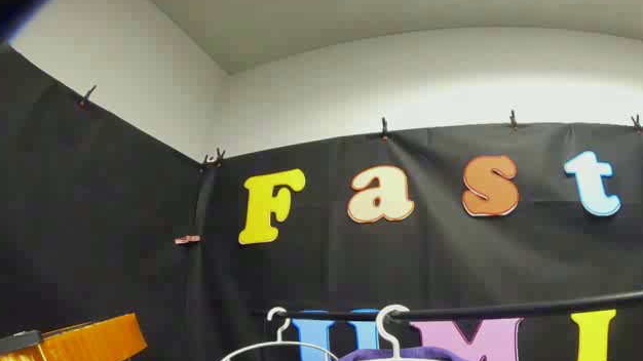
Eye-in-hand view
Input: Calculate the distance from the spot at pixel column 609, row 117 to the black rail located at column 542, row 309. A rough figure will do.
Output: approx 58 inches
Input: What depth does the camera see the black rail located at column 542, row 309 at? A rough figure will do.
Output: Depth: 10 inches.
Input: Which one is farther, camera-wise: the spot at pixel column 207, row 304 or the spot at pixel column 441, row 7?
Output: Looks like the spot at pixel column 441, row 7.
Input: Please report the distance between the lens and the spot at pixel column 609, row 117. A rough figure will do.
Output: 43 inches from the camera.
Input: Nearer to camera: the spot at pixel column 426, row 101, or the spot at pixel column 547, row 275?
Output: Going with the spot at pixel column 547, row 275.
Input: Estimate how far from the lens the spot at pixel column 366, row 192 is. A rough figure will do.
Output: Roughly 45 inches.
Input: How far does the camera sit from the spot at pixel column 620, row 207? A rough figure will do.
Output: Roughly 32 inches.
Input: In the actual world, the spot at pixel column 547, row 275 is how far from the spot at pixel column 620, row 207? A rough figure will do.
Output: Somewhere around 17 inches.
